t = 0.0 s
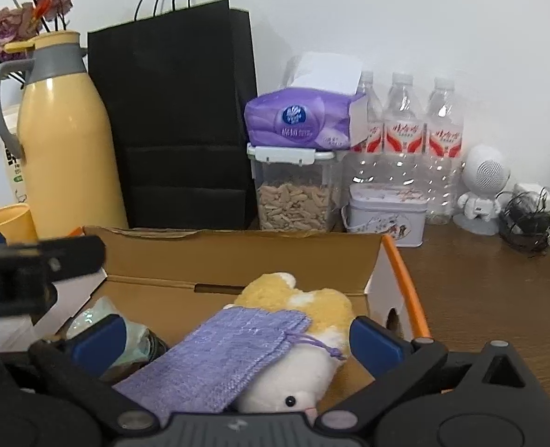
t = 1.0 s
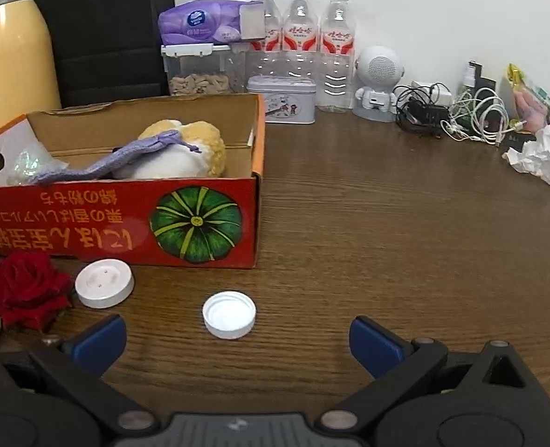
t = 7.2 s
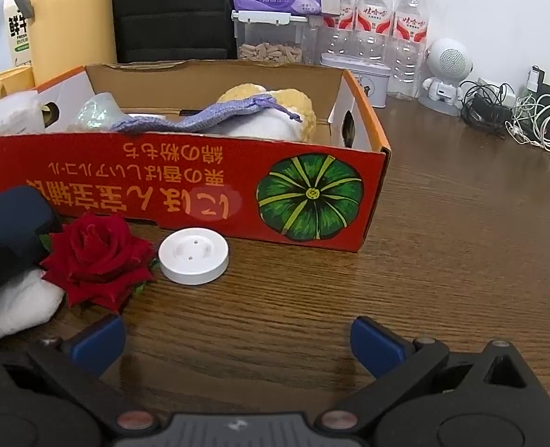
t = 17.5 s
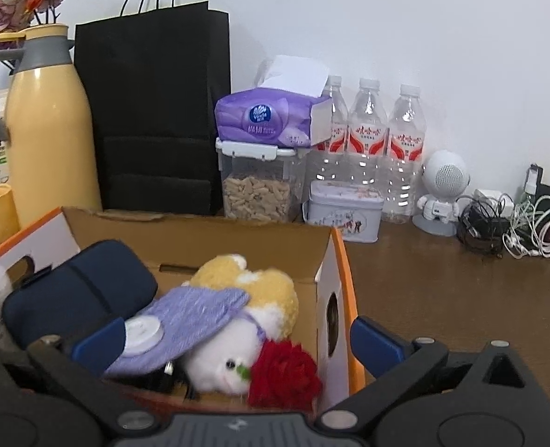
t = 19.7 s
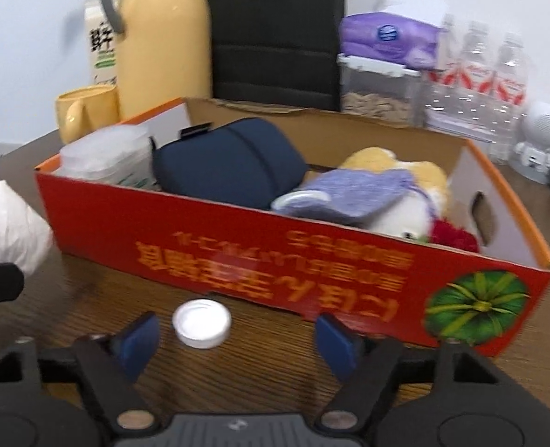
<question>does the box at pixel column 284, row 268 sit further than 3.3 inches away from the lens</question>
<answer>Yes.</answer>
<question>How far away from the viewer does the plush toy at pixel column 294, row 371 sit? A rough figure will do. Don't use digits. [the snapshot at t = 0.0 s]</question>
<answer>Eight inches.</answer>
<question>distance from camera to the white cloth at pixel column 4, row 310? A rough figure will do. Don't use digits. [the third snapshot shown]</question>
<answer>Five inches.</answer>
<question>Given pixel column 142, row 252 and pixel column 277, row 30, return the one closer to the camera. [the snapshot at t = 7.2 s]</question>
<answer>Pixel column 142, row 252.</answer>
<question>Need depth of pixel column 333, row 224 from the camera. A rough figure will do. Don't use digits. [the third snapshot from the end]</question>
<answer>Eight inches.</answer>
